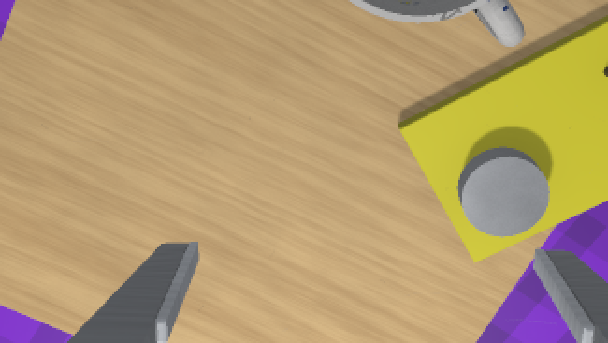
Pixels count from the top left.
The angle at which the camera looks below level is 66 deg.
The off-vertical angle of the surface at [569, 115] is 90 deg.
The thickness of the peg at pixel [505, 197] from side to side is 1.6 inches.
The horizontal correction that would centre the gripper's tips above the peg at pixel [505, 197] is 3.7 inches.
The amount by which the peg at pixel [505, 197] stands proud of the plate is 0.5 inches.
